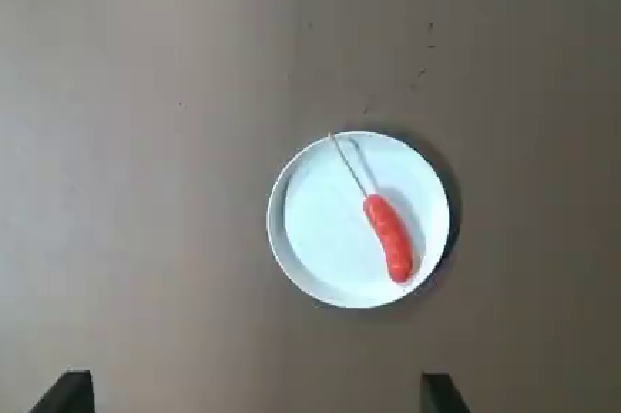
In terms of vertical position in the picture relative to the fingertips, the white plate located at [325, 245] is further up.
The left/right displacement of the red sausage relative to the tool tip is 9.7cm to the right.
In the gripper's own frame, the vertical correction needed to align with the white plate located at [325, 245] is 5.8cm down.
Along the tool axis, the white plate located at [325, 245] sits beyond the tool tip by 41.9cm.
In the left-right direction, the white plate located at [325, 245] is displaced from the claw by 4.3cm to the right.
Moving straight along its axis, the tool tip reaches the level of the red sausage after 39.0cm.
